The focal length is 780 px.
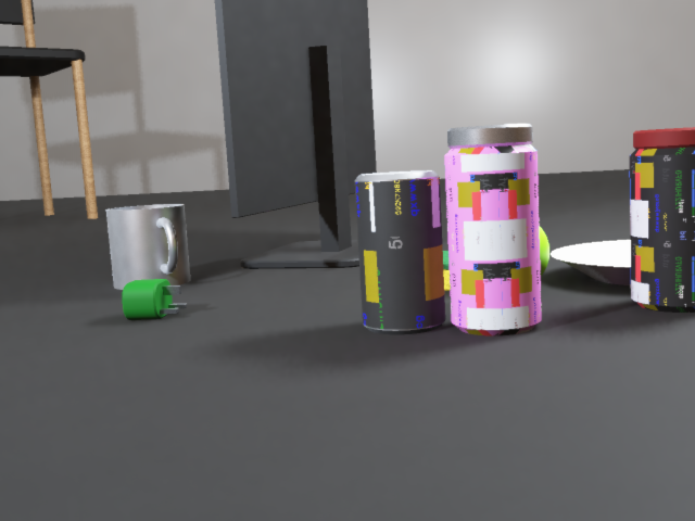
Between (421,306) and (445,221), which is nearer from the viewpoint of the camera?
(421,306)

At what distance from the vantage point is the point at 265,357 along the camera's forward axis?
553mm

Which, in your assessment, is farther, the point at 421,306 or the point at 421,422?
the point at 421,306

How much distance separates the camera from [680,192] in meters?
0.593

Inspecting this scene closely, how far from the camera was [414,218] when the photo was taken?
0.581 metres

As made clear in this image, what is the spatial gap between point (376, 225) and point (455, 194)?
63 millimetres

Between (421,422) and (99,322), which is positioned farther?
(99,322)

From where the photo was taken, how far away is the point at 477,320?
1.874ft

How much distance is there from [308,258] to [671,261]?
1.628 ft

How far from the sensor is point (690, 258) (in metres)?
0.598

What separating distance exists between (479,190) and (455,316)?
0.324 feet

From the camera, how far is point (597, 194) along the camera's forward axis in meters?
2.025

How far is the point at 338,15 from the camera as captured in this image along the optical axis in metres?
1.145

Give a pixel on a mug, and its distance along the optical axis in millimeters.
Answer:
[148,243], 886 millimeters

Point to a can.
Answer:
(401, 251)

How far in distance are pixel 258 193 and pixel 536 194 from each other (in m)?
0.389

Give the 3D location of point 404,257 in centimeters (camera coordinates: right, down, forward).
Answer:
(4.3, -0.2, 58.4)

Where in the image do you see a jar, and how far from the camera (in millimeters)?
(493, 229), 557 millimeters

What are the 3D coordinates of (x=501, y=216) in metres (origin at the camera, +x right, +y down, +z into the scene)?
(0.110, -0.031, 0.555)

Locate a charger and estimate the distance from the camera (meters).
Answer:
[150, 300], 0.700 meters

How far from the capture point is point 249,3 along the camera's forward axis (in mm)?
861
